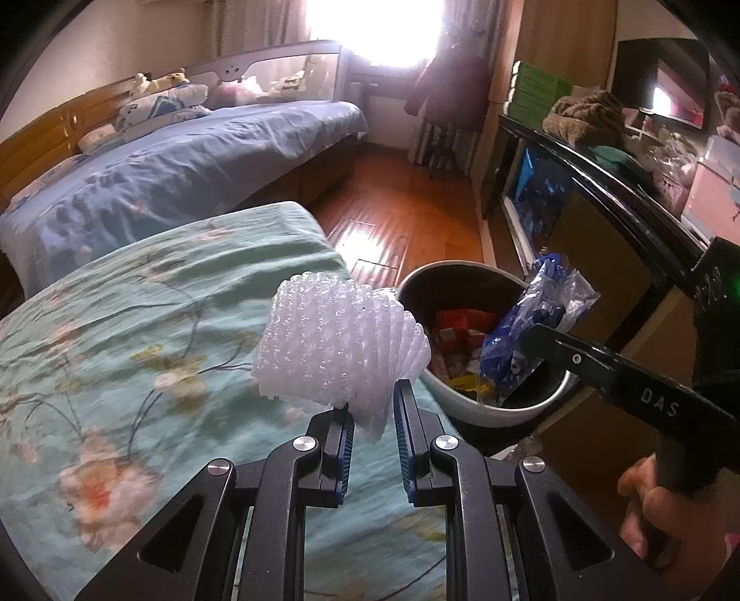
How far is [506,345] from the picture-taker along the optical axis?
0.524ft

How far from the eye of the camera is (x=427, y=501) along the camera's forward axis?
0.065 meters

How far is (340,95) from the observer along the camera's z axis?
1.380 m

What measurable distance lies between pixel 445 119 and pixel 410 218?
0.987 metres

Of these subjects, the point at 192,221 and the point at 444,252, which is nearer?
the point at 192,221

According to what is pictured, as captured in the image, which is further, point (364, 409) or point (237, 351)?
point (237, 351)

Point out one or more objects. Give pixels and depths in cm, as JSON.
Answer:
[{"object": "floral-covered bed", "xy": [153, 333], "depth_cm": 19.2}, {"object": "dark cabinet", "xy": [597, 259], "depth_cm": 35.8}, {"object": "blue bed", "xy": [194, 171], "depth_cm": 49.2}, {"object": "trash bin", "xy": [467, 407], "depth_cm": 20.5}]

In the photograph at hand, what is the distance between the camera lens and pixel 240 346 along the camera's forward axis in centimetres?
19.8

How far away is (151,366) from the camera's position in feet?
0.564

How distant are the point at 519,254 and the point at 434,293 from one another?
0.555m

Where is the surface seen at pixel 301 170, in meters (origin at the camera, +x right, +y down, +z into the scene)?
(-0.297, -0.588, 1.012)

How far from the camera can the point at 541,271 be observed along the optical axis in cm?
16.6

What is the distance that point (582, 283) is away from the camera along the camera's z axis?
0.153 meters

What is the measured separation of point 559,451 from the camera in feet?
1.309

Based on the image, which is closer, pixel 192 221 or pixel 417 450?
pixel 417 450

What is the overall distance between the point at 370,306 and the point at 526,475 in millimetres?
85

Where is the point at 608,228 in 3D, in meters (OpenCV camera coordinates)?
(0.372, -0.142, 0.327)

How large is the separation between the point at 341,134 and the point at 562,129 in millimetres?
1048
